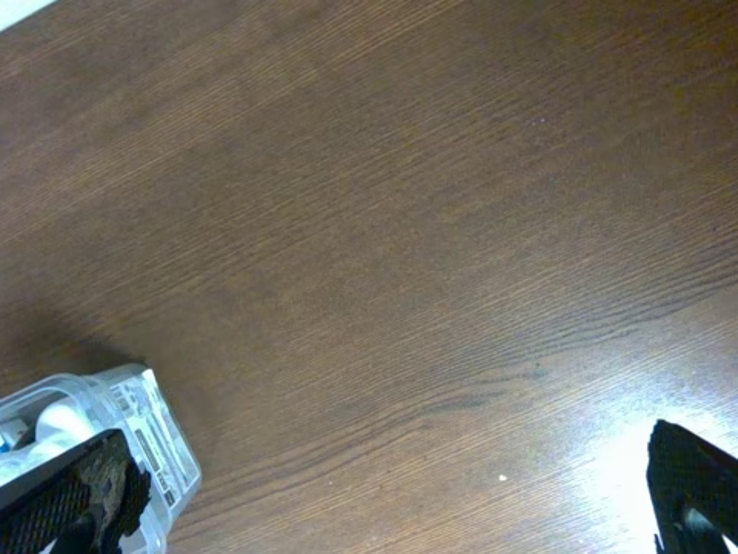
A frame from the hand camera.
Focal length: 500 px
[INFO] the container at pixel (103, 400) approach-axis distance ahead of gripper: 18 cm
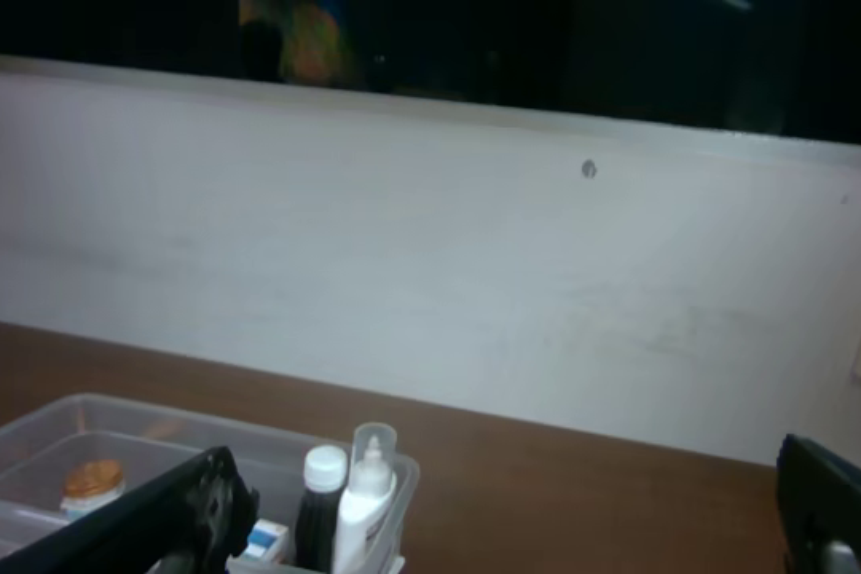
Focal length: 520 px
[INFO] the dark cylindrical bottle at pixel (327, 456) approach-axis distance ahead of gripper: 23 cm
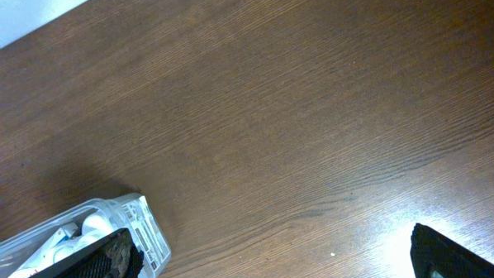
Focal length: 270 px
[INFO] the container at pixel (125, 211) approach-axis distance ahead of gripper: 19 cm
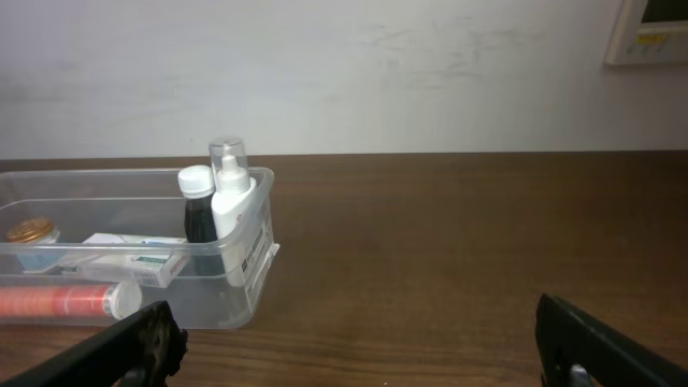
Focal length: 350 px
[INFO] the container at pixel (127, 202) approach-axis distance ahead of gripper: 28 cm
